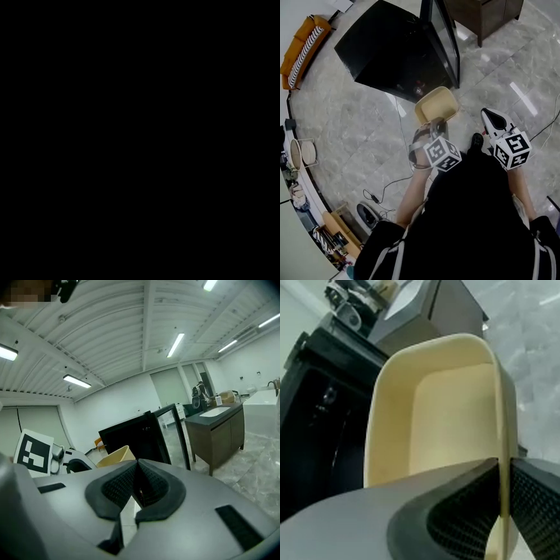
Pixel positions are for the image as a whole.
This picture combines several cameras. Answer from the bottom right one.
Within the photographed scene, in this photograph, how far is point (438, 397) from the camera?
0.531 ft

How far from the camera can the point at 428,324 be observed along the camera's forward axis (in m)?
0.923

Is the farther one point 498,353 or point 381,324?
point 498,353

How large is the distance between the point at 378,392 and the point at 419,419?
1.60 inches

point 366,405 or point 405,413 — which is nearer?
point 405,413

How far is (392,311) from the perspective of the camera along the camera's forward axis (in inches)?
46.17

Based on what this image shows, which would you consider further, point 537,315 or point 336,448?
point 537,315

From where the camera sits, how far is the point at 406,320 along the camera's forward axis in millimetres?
936

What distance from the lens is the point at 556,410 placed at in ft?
2.965

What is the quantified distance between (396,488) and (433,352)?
0.322ft

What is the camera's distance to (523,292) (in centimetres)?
137.4

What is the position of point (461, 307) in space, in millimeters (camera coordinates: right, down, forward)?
(251, -792, 1219)

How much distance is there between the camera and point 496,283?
1718 millimetres

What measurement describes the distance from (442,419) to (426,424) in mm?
15

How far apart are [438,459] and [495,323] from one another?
1.733m

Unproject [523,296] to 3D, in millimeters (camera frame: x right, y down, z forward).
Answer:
(886, -1135, 1359)

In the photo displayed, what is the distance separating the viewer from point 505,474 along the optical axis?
10.3cm
